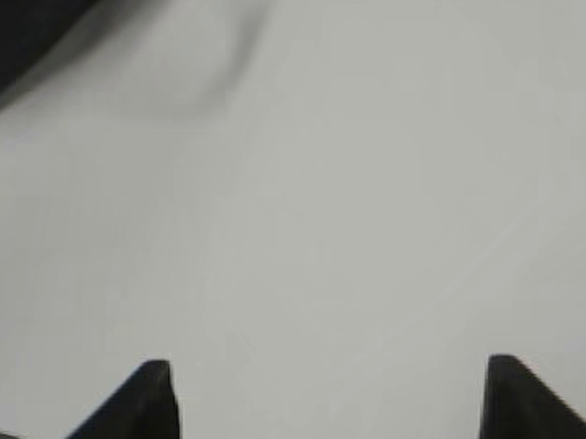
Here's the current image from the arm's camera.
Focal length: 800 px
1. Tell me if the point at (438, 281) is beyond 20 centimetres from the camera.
yep
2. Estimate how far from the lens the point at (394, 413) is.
13.8 inches
